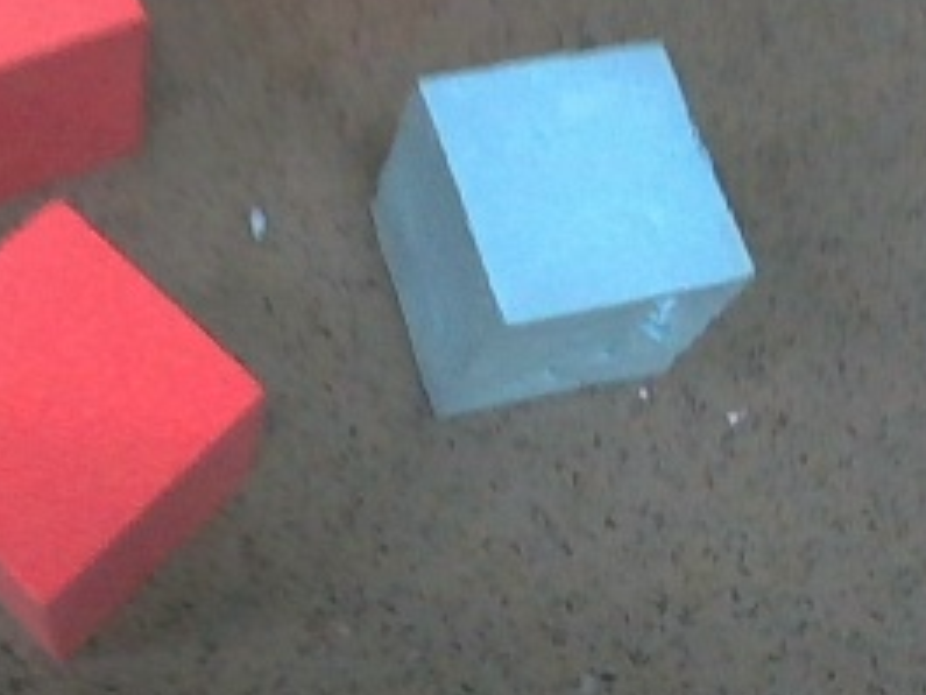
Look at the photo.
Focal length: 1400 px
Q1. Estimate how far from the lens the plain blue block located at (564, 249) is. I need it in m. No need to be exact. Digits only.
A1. 0.29

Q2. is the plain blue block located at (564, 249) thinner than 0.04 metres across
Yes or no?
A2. no

